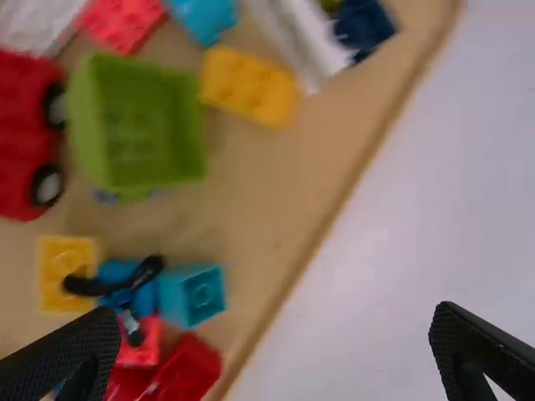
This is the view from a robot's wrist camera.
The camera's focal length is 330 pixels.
Can you estimate how wide the orange-yellow brick seen at (249, 86) actually is in m? Round it. 0.04
Estimate the camera's range to the green open box seen at (143, 121). Measure in m. Round it. 0.17
If you measured the orange-yellow brick seen at (249, 86) with a tape, what would you get along its longest side in m? Round it. 0.06
